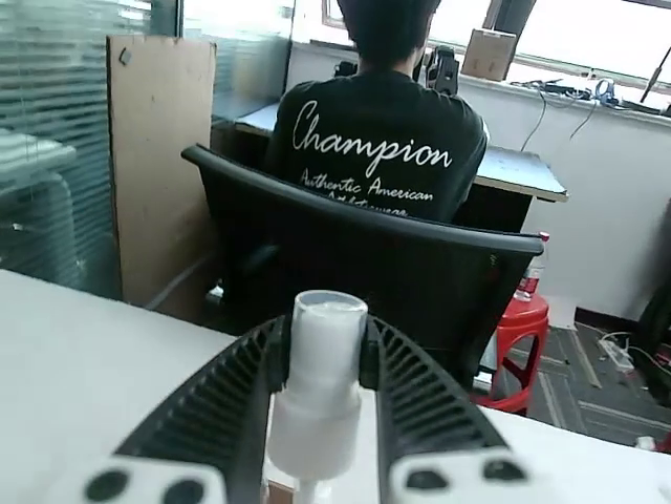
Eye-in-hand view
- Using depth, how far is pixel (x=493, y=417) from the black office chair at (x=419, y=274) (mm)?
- Roughly 190 mm in a straight line.
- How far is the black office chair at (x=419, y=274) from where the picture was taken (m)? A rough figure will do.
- Depth: 0.62 m.
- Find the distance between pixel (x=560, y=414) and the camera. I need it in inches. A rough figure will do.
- 63 in from the camera.
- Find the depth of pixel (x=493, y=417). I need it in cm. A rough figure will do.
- The depth is 53 cm.
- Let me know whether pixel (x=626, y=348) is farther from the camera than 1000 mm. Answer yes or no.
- yes
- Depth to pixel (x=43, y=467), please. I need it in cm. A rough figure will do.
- 39 cm, roughly.
